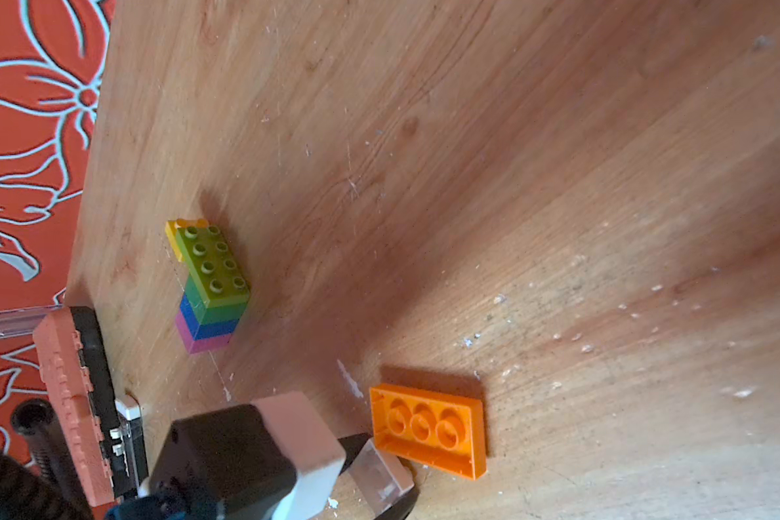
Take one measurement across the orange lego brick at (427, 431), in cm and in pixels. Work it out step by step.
Actual span ≈ 3.5 cm
Opposite edges: (422, 462), (434, 392)
Span in pixels = √((434 − 422)² + (462 − 392)²) = 71 px
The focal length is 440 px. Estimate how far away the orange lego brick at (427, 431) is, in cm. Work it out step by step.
Distance from the camera = focal length × actual span / span in pixels = 440 × 3.5 / 71 = 21.7 cm
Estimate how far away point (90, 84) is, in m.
0.518
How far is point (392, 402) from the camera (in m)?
0.229
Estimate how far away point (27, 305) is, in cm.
81.8
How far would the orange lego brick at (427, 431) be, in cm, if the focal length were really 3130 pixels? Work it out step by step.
Distance from the camera = focal length × actual span / span in pixels = 3130 × 3.5 / 71 = 154.3 cm
